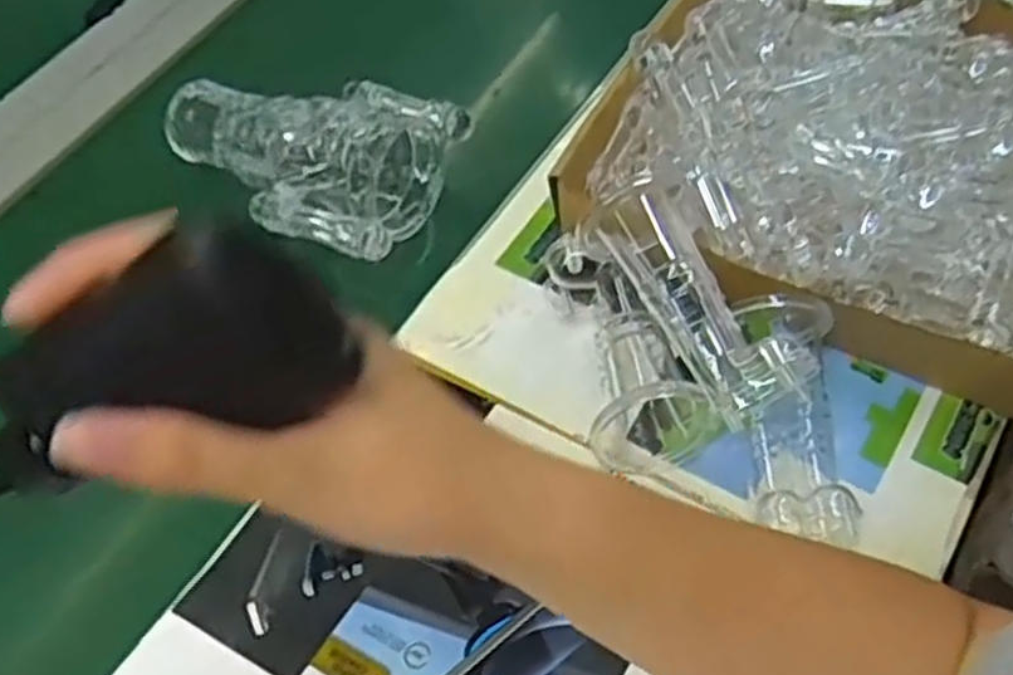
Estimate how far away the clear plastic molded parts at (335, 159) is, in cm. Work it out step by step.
Endpoints: (164, 114), (442, 190)
Actual size ≈ 18.8 cm
Apparent size = √((442 − 164)² + (190 − 114)²) = 288 px
Focal length ≈ 910 px
Distance from the camera = focal length × actual size / apparent size = 910 × 18.8 / 288 = 59.4 cm
